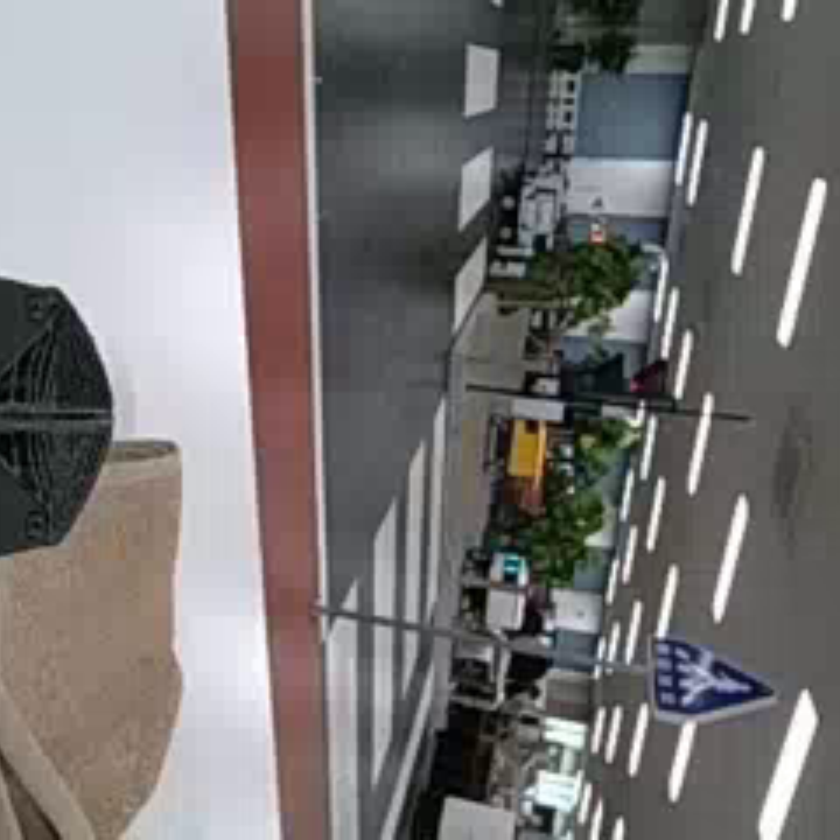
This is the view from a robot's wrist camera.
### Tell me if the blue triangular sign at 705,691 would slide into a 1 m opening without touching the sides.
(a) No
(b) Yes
b

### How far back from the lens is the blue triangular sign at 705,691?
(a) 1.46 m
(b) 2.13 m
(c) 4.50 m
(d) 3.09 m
d

